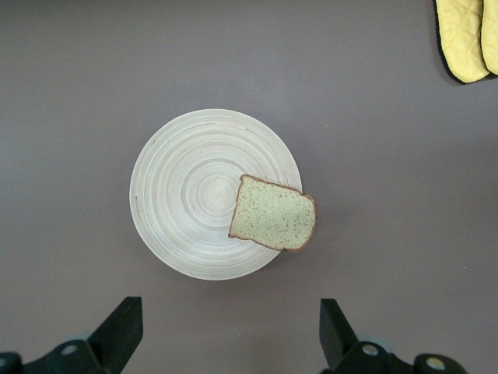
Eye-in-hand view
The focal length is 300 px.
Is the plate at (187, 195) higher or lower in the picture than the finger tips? Higher.
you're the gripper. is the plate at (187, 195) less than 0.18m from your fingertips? No.
